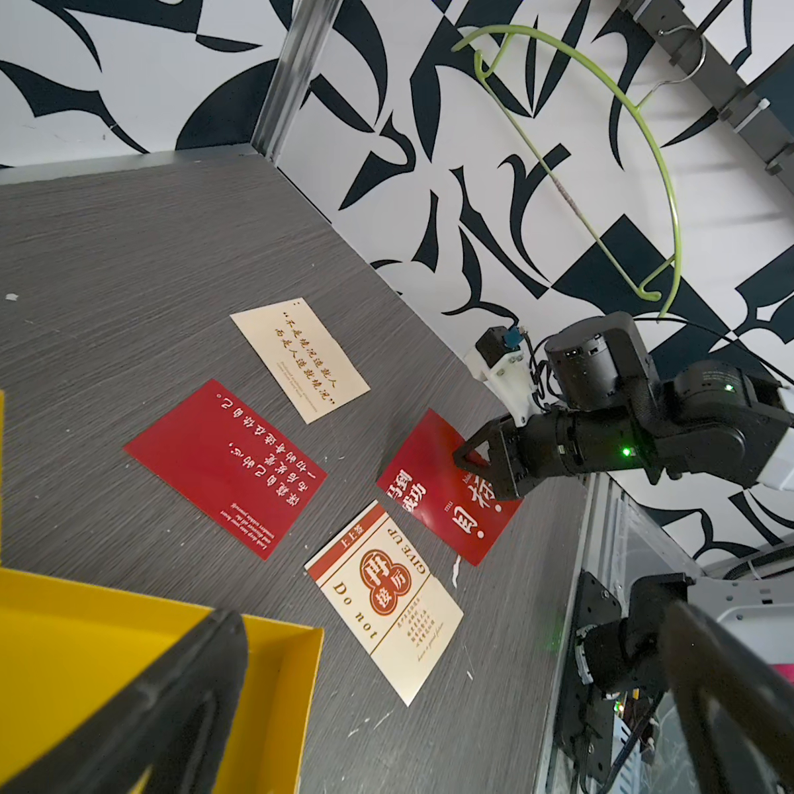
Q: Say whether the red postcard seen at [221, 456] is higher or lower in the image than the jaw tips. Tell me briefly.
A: The red postcard seen at [221, 456] is higher in the image.
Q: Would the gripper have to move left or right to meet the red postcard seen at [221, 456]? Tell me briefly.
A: Hmm, left.
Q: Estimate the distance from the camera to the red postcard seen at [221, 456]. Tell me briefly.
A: I'd say 398 mm.
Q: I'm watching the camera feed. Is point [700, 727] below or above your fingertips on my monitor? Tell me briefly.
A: Point [700, 727] appears below the fingertips in the 2D image.
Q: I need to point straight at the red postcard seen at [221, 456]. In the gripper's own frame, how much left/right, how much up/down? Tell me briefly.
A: You'd move 203 mm to the left and 147 mm down.
